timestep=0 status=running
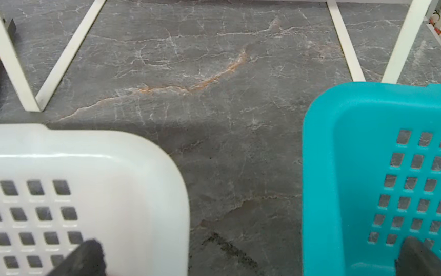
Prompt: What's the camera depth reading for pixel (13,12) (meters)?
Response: Roughly 0.401 m.

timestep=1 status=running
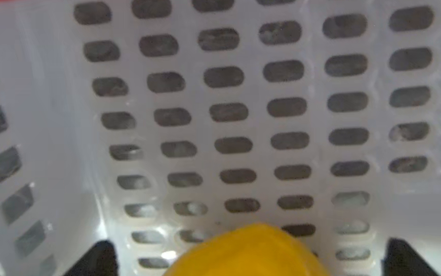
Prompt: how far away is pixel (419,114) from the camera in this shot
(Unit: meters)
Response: Estimated at 0.087 m.

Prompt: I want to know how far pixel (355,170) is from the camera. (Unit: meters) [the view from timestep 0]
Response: Looks like 0.180 m.

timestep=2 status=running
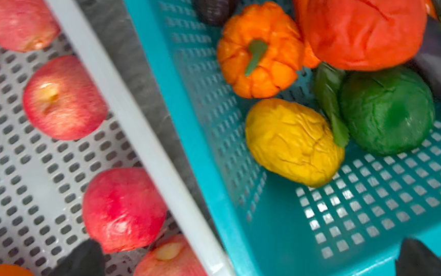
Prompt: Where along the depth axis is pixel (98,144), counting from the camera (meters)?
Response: Roughly 0.317 m.

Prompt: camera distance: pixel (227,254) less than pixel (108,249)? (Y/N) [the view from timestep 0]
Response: N

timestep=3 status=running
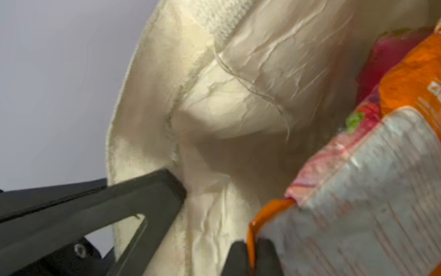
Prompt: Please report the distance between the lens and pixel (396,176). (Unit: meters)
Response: About 0.099 m.

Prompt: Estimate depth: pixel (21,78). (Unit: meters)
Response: The camera is 0.450 m from pixel (21,78).

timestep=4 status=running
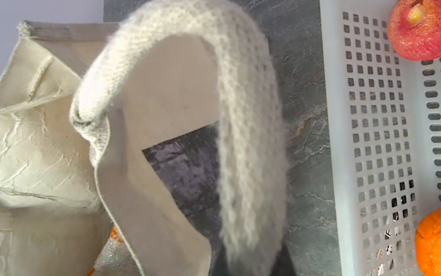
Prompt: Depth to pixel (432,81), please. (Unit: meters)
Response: 0.302 m or so.

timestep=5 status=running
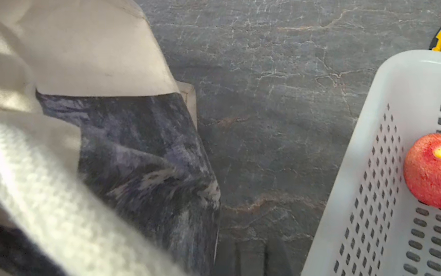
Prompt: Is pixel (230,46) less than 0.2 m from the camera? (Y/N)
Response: N

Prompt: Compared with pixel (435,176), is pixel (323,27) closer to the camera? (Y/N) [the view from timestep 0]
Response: N

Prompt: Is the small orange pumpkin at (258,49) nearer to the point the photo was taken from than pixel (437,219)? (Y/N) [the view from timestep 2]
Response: N

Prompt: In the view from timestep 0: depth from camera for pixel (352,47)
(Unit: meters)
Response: About 0.346 m from the camera.

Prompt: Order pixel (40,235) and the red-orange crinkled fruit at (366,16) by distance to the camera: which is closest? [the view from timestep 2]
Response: I'd say the red-orange crinkled fruit at (366,16).

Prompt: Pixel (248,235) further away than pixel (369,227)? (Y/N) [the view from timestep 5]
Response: Y

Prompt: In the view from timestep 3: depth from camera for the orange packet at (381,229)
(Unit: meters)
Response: Roughly 0.101 m from the viewpoint.

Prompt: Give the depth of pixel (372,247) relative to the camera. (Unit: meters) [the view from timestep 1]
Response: The camera is 0.109 m from pixel (372,247).

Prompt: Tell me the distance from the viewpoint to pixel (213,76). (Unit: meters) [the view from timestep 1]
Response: That's 0.090 m.

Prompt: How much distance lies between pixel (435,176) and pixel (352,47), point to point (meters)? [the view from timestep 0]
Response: That's roughly 0.201 m.

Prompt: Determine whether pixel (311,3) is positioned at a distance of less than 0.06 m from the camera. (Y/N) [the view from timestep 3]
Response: N

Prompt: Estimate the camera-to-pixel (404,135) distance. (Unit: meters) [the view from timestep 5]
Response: That's 0.307 m.

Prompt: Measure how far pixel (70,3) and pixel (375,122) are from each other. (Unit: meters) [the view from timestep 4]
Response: 0.731 m

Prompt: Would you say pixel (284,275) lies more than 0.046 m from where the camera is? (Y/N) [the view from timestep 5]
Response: Y

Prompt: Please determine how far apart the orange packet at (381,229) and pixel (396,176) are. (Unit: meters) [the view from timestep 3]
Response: Looks like 0.015 m.

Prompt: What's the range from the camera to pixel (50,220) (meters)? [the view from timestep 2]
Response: I'd estimate 0.330 m.

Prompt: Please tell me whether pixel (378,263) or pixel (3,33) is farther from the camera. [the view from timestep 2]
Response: Pixel (3,33) is more distant.

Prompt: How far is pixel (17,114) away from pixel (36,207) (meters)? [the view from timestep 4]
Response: approx 0.109 m

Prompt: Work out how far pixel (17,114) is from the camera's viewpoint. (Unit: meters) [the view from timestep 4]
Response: It's roughly 0.324 m from the lens.

